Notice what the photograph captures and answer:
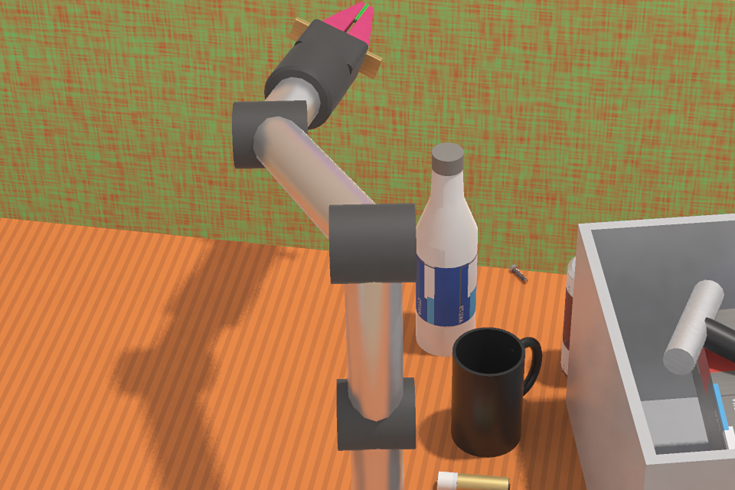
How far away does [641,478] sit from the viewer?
4.622 feet

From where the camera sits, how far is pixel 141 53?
7.327 ft

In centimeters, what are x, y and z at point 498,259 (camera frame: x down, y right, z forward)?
(1.9, 17.0, 233.6)

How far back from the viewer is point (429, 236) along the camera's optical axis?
1725mm

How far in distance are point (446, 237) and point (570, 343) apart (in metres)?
0.15

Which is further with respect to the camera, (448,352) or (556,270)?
(556,270)

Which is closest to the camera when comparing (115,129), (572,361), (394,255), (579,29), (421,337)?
(394,255)

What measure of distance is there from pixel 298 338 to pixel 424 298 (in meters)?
0.15

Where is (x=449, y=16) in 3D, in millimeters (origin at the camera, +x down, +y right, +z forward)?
(-268, 97, 2120)

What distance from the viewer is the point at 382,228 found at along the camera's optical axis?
4.381ft

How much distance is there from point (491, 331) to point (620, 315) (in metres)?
0.12

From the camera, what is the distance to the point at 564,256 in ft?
7.59

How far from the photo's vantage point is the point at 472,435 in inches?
66.36

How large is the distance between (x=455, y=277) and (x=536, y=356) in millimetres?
110

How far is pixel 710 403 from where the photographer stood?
1552 mm

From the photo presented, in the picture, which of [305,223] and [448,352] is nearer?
[448,352]

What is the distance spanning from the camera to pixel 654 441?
5.604 ft

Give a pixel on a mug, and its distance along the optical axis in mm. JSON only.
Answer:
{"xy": [490, 396], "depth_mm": 1649}

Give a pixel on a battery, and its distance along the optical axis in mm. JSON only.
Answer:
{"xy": [471, 481], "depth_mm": 1652}
